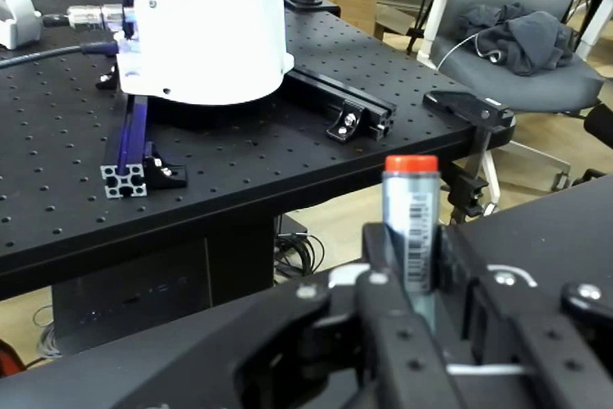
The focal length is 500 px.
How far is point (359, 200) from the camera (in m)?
1.816
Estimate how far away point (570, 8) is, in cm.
179.2
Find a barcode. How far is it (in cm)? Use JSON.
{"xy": [421, 227], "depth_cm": 16.4}
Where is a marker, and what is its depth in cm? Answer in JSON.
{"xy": [412, 182], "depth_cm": 16.2}
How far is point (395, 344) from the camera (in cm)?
9.4
